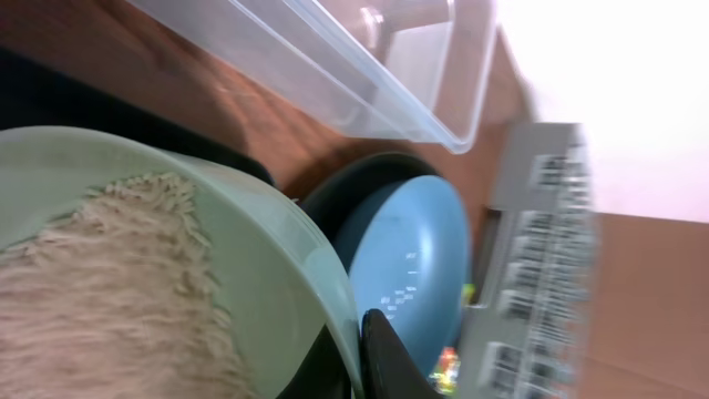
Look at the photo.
Tell me which of the spot at 482,131 and the spot at 672,280 sits nearer to the lens.
spot at 482,131
The spot at 629,331: how much farther than the spot at 459,341 (metres)? Number only.
0.430
Which object, the spot at 565,113 or the spot at 587,262, has more distance to the camera?
spot at 587,262
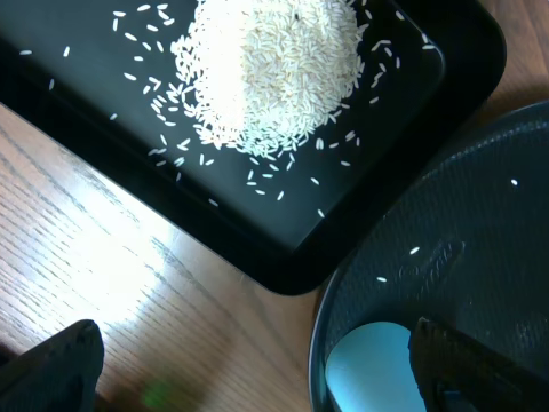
Tell me which of the spot at 238,379 and the spot at 10,294 sits nearer to the lens.
spot at 10,294
